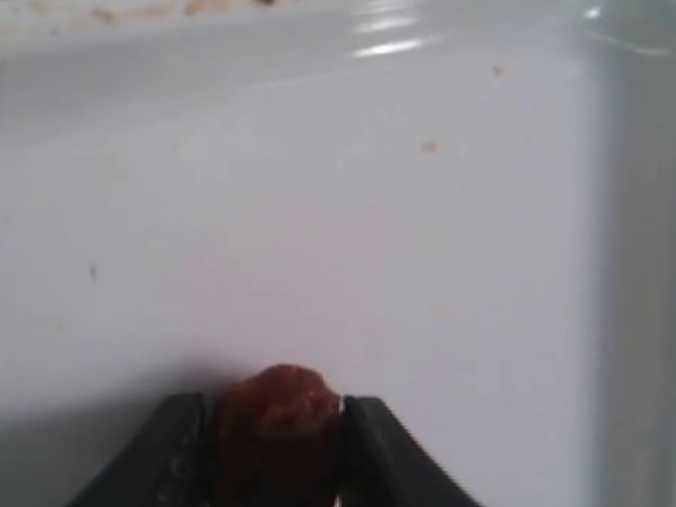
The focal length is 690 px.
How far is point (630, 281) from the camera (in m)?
0.143
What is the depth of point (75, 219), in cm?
10.9
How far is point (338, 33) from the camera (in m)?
0.109
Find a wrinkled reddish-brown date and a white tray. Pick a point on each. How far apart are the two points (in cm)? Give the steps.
Wrinkled reddish-brown date: pixel (275, 421), depth ≈ 11.0 cm
White tray: pixel (417, 177), depth ≈ 12.4 cm
Difference in the image plane ≈ 4.8 cm
Depth difference = 12.4 − 11.0 = 1.4 cm
Distance = √(difference in the image plane² + depth difference²) = √(4.8² + 1.4²) = 5.0 cm
